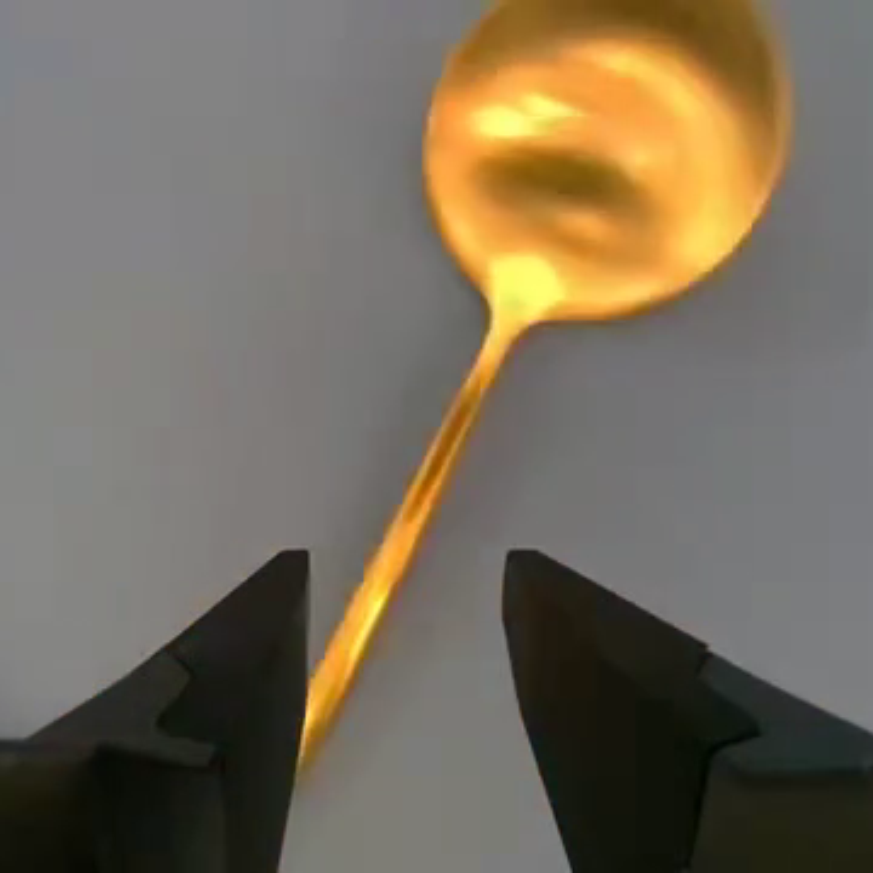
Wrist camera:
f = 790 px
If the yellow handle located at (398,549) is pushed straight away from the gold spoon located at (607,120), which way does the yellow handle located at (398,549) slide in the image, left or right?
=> Left
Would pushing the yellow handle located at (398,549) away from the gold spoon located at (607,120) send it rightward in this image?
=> No
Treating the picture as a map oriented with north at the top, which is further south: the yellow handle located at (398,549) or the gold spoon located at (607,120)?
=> The yellow handle
